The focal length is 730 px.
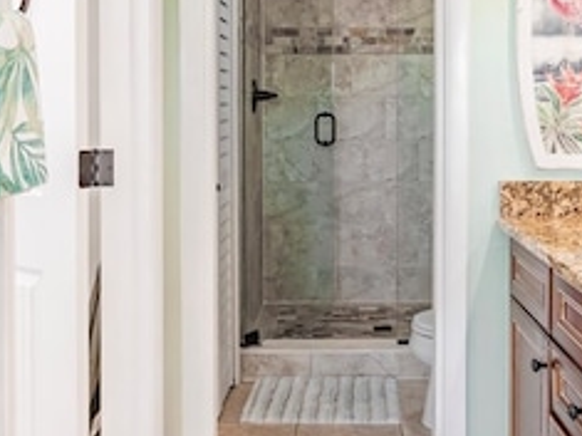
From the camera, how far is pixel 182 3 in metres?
2.12

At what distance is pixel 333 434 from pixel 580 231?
1.36 m

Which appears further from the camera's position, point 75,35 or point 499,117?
point 499,117

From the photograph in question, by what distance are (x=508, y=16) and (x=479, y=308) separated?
0.89 metres

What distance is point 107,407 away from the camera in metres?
1.97

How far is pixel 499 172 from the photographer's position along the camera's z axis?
218 centimetres

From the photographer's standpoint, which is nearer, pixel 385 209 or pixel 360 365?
pixel 360 365

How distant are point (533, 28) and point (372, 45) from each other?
215 cm

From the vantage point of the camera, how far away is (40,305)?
6.03 feet

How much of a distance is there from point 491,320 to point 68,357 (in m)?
1.21

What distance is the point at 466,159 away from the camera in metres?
2.15

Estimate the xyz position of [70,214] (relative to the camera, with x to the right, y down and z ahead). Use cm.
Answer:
(-51, -2, 176)

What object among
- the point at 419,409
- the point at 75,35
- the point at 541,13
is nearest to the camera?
the point at 75,35

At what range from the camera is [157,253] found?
1.94 meters

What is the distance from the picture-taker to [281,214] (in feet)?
14.3

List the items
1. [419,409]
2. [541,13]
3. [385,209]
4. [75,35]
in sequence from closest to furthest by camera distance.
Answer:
[75,35]
[541,13]
[419,409]
[385,209]

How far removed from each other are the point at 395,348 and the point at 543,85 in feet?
5.77

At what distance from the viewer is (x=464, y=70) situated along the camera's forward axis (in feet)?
6.93

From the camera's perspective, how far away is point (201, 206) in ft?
7.37

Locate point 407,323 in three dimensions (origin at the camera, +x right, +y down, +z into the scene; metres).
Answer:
(0.65, 0.56, 4.10)

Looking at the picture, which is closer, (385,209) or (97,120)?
(97,120)

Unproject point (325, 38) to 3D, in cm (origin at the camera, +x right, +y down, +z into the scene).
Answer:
(21, -106, 418)

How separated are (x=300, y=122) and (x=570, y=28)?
2.32 meters
